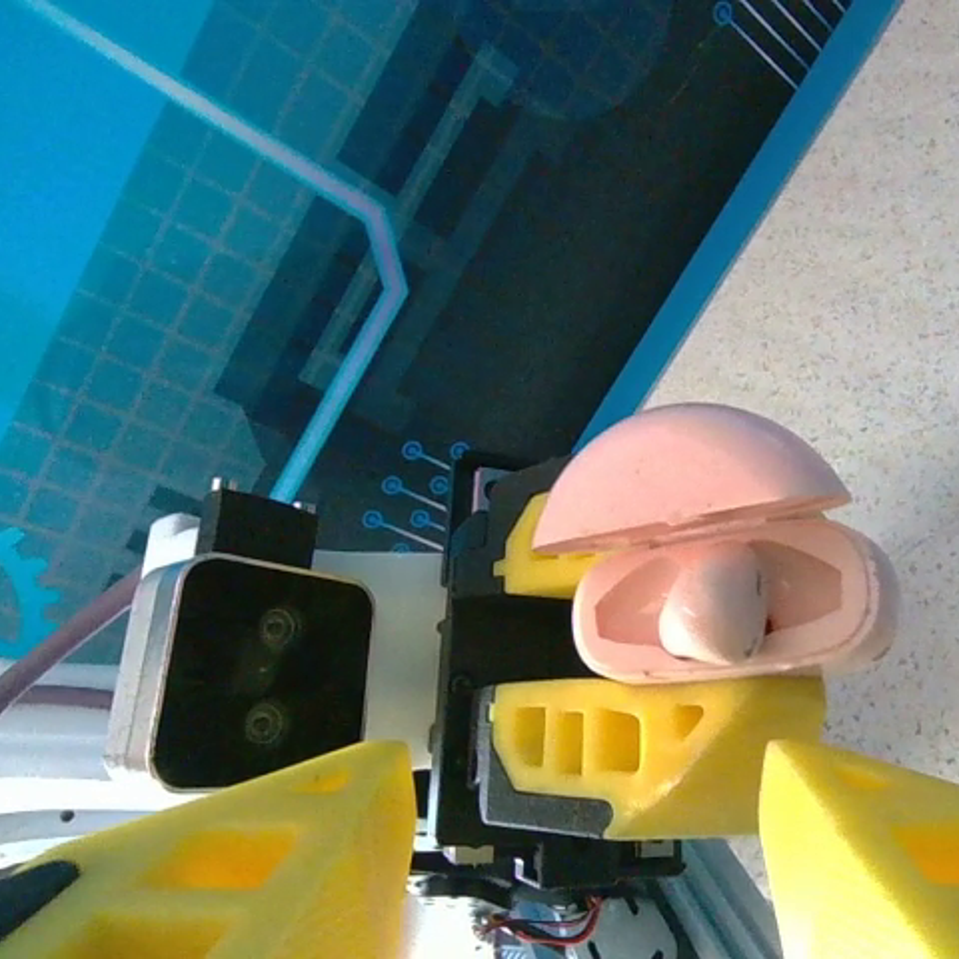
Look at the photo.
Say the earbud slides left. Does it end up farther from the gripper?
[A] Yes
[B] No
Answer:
[B] No
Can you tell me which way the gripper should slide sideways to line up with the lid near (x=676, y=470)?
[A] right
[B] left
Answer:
[A] right
